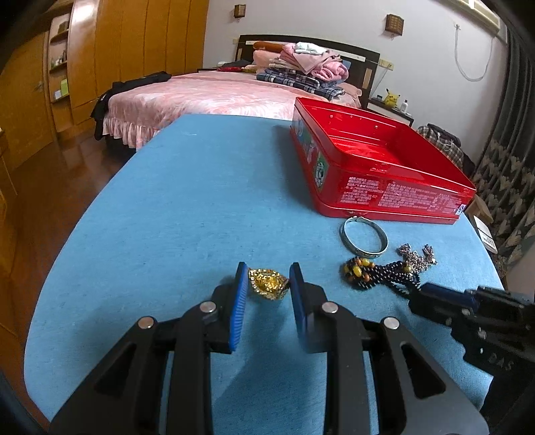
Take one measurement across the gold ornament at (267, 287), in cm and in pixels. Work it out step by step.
Physical span ~ 1.9 cm
Edge pixels: (267, 299), (268, 268)
Span in pixels = sqrt((268 - 267)**2 + (299 - 268)**2) = 31 px
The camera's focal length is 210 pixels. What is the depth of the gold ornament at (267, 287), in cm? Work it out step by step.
Distance from the camera = focal length * physical span / span in pixels = 210 * 1.9 / 31 = 12.9 cm
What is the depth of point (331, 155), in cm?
16.3
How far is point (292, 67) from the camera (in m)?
1.111
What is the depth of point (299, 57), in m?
1.023
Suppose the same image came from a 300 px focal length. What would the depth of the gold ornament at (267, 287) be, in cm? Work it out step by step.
Distance from the camera = focal length * physical span / span in pixels = 300 * 1.9 / 31 = 18.4 cm
